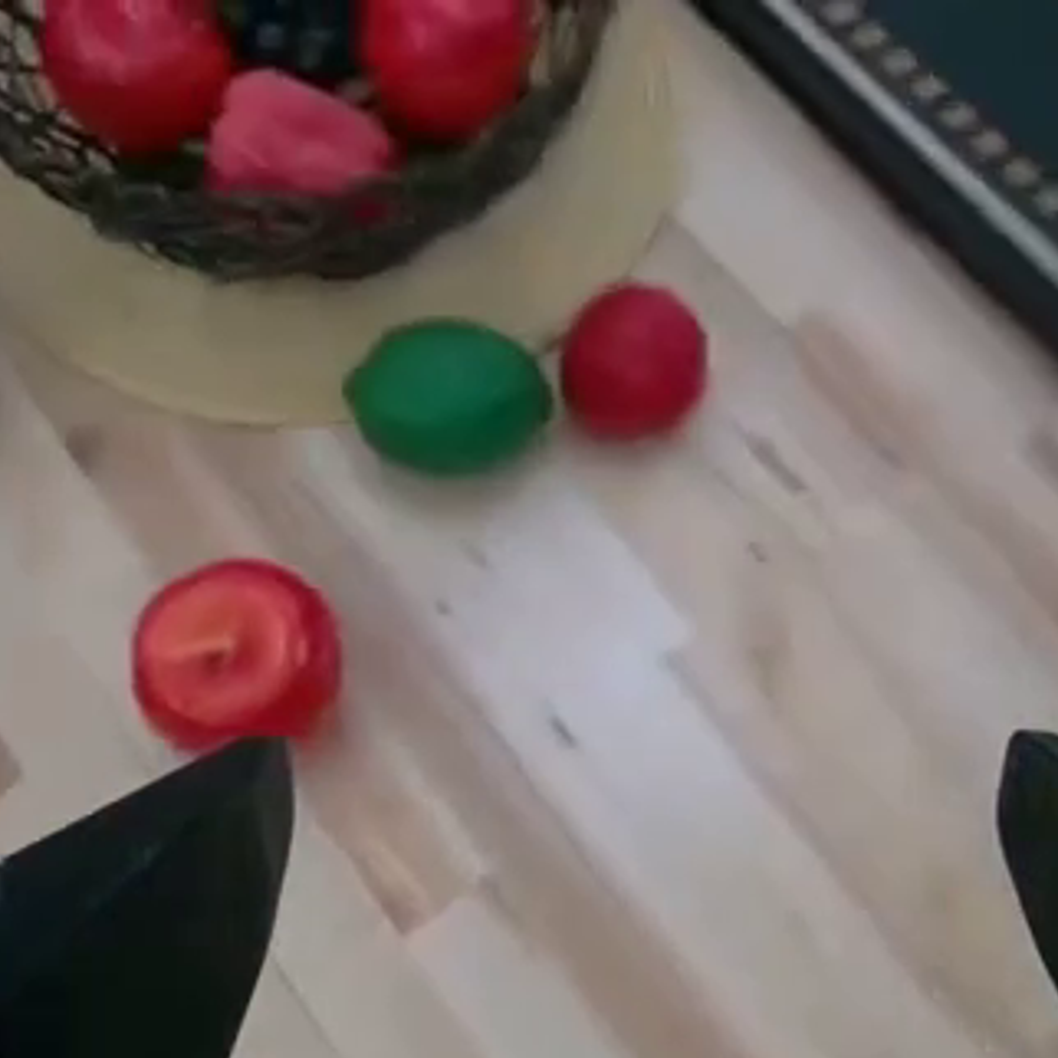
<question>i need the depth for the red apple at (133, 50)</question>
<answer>46.7 cm</answer>
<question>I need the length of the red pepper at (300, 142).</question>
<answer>7.6 cm</answer>
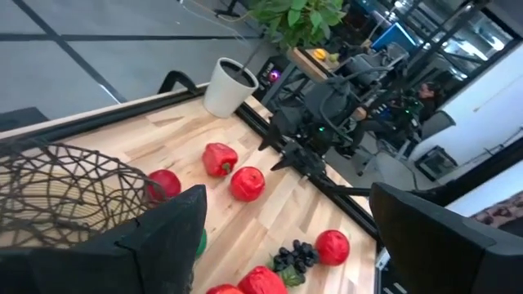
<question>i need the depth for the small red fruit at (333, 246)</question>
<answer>59.6 cm</answer>
